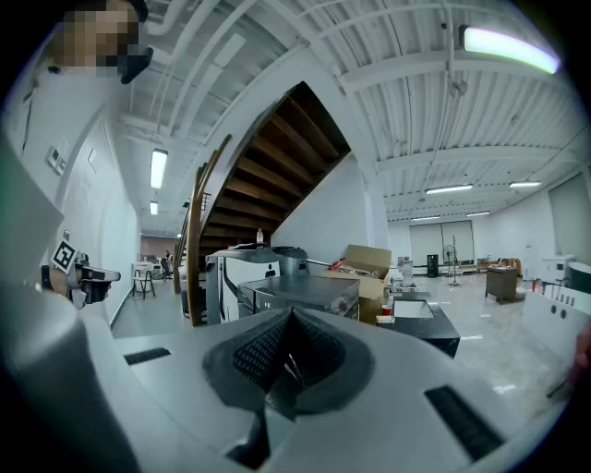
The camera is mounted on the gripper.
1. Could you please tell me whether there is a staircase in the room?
Yes, there is a staircase in the room.
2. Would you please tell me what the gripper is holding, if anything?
Nothing that can be seen.
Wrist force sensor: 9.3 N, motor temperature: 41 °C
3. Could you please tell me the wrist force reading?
9.3 N
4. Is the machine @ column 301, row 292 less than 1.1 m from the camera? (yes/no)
yes
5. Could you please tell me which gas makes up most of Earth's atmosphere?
Nitrogen
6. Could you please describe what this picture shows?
A wide fisheye view from a gripper shows a large white-walled room with a wooden staircase, an open cardboard box, ceiling lights and various pieces of furniture and equipment.
